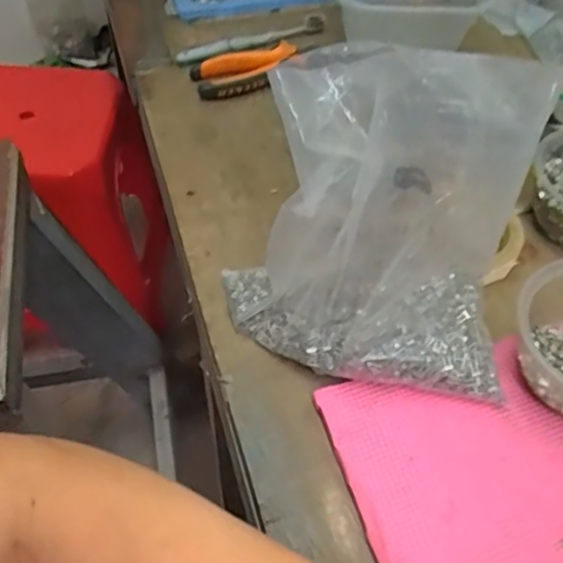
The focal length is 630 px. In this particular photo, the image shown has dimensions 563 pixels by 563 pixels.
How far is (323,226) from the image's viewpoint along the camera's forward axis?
42.1 cm

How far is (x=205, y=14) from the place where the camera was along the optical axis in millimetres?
734

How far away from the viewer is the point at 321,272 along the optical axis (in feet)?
1.472

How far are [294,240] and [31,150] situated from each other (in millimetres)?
734

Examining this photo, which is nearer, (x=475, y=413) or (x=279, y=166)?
(x=475, y=413)

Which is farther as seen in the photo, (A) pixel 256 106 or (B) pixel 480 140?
(A) pixel 256 106

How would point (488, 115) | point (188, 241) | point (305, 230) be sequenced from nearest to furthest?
point (488, 115) < point (305, 230) < point (188, 241)

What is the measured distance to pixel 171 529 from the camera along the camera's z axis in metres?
0.316

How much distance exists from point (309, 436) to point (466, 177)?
0.199 meters

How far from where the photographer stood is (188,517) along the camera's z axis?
1.059ft

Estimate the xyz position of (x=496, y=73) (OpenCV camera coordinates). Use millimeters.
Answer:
(124, -119, 361)

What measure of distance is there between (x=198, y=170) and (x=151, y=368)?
552mm

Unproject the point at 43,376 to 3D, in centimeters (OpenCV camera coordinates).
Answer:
(-39.8, 15.9, 105.9)

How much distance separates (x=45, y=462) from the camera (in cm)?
32.5

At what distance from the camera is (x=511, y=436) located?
1.374ft

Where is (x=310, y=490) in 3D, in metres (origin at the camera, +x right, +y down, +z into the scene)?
(0.019, 0.135, 0.407)

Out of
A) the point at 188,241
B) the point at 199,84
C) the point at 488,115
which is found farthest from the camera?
the point at 199,84

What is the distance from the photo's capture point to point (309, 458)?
16.55 inches

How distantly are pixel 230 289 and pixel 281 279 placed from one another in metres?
0.059

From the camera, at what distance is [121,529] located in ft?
1.054

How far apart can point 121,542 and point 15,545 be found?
2.09 inches

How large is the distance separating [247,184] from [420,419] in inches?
10.46
